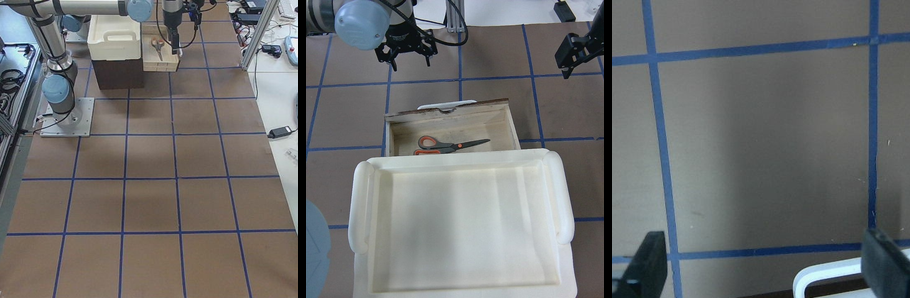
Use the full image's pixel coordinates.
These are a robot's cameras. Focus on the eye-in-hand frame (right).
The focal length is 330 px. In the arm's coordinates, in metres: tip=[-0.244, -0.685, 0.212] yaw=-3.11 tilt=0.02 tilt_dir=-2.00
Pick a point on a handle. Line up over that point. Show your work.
Handle: pixel (862, 295)
Where the gripper would land: (752, 149)
Error right in the picture ≈ 0.085 m
Error up in the picture ≈ -0.098 m
Picture right, in the arm's axes = (cos(yaw), sin(yaw)) = (cos(-3.11), sin(-3.11)) = (-1.000, -0.032)
Picture up, in the arm's axes = (-sin(yaw), cos(yaw)) = (0.032, -1.000)
Move = error right × picture right + error up × picture up = 0.085 × (-1.000, -0.032) + (-0.098) × (0.032, -1.000) = (-0.088, 0.095) m
Target = tip + move = (-0.244, -0.685) + (-0.088, 0.095) = (-0.332, -0.590) m
Length of the move = √((-0.088)² + 0.095²) = 0.129 m
Already lined up (within 0.02 m)? 0.129 ≥ 0.02, so no
